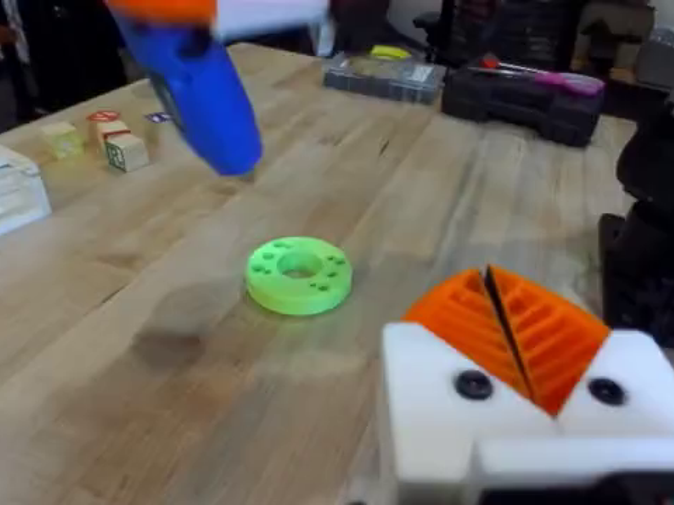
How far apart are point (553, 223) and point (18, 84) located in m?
2.589

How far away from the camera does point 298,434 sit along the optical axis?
320 millimetres

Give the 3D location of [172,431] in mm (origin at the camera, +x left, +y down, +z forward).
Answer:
(101, 110, 317)

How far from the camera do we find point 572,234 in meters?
0.537

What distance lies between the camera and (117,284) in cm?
42.5

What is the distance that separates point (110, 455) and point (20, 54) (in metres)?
2.743

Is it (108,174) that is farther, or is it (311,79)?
(311,79)

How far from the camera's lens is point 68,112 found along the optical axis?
27.54 inches

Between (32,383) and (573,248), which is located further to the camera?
(573,248)

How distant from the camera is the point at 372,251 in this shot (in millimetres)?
487

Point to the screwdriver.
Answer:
(198,91)

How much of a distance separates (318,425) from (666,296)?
31.0 cm

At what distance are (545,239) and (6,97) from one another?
10.249ft

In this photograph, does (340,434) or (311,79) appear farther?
(311,79)

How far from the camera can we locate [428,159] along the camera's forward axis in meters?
0.666

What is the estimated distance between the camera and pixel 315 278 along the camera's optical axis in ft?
1.371

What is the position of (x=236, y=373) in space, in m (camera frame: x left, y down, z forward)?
(0.069, 0.084, 0.356)

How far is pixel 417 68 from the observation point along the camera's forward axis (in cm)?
87.6
